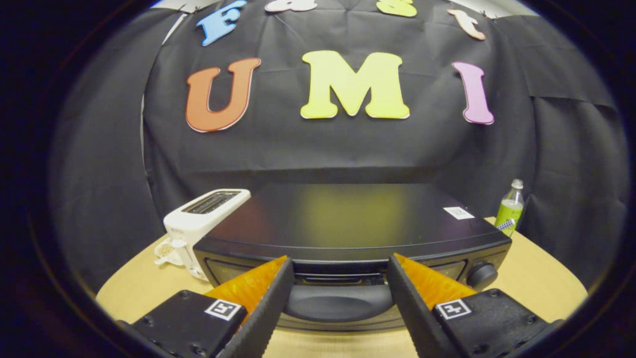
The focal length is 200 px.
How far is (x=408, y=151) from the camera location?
1.754 feet

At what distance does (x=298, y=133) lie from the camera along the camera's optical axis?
0.555 meters

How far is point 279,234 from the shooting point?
7.19 inches

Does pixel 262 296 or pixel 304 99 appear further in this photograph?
pixel 304 99

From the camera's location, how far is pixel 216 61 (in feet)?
1.735

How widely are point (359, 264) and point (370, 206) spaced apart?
0.118 meters

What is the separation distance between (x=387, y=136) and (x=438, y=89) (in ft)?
0.938

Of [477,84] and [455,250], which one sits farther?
[477,84]

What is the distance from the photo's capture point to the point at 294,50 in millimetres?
528

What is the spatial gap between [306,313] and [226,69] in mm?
780

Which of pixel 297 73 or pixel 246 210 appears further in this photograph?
pixel 297 73

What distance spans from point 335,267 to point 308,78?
59.6cm

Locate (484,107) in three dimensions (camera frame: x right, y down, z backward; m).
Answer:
(0.583, -0.309, -0.457)

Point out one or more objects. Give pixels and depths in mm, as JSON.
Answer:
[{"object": "toaster oven", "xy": [352, 220], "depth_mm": 205}]

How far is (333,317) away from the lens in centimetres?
9.5

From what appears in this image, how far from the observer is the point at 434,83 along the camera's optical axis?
49.8cm

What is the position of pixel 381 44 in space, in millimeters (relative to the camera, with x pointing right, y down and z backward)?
(204, -559, -508)

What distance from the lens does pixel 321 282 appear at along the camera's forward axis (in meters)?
0.138
